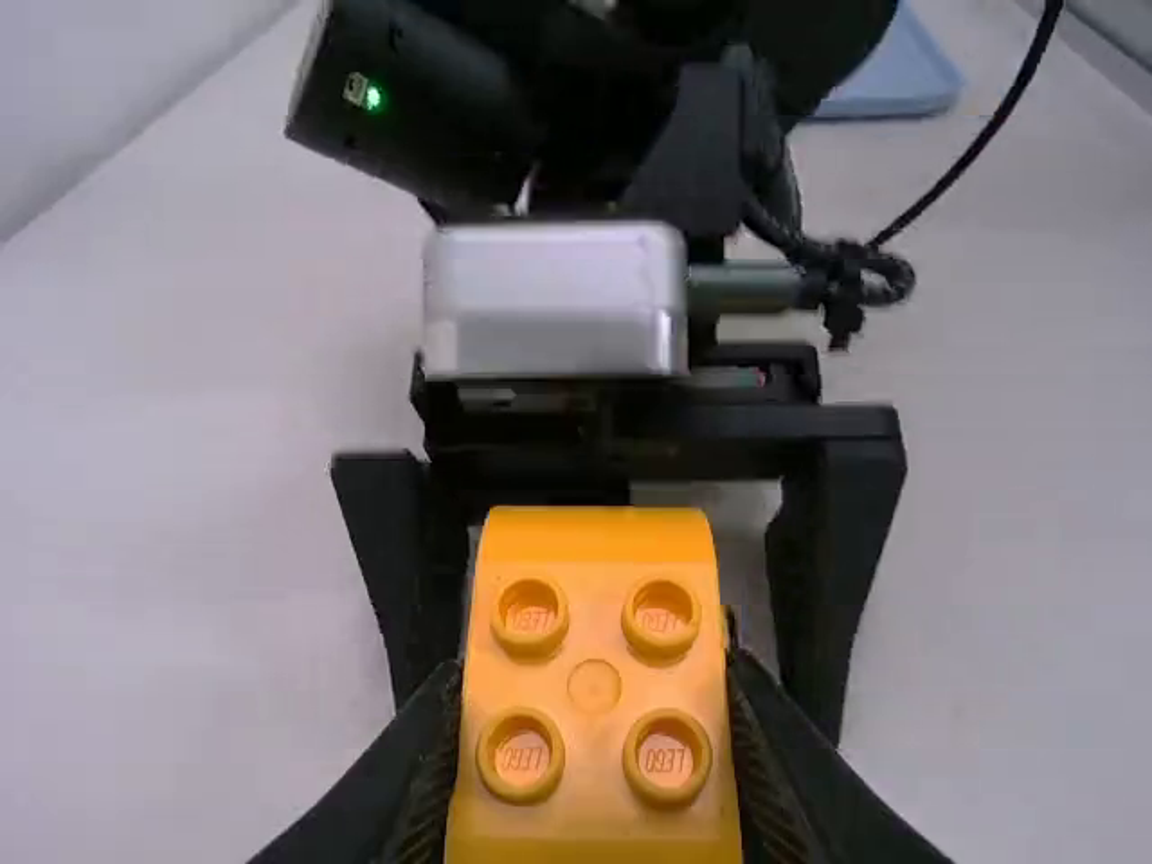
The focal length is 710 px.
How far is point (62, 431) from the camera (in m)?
0.285
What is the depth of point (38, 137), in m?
0.458
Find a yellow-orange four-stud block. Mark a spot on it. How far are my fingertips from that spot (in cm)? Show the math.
Where the fingertips would meet: at (595, 694), depth: about 9.5 cm
Yellow-orange four-stud block: at (594, 792), depth: about 7.7 cm
Ahead = object depth - fingertip depth = 7.7 - 9.5 = -1.8 cm
Right of the fingertips: about 0.0 cm
Down from the fingertips: about 0.5 cm
Straight-line distance = sqrt(ahead^2 + right^2 + down^2) = sqrt((-1.8)^2 + 0.0^2 + 0.5^2) = 1.9 cm
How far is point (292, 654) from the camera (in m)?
0.207
